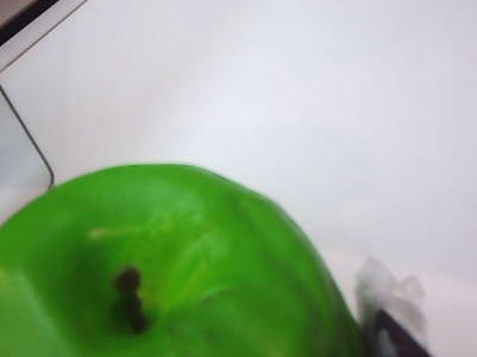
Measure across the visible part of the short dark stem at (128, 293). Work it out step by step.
Real size ≈ 1.1 cm
Endpoints: (125, 268), (135, 332)
Size in pixels = sqrt((135 - 125)^2 + (332 - 268)^2) = 65 px
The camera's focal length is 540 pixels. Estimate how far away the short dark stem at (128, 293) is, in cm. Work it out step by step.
Depth = focal length * real size / size in pixels = 540 * 1.1 / 65 = 9.1 cm
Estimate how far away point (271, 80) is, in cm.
24.6
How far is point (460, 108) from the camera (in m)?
0.22
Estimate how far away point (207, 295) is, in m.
0.09
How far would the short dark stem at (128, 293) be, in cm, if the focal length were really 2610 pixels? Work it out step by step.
Depth = focal length * real size / size in pixels = 2610 * 1.1 / 65 = 44.2 cm
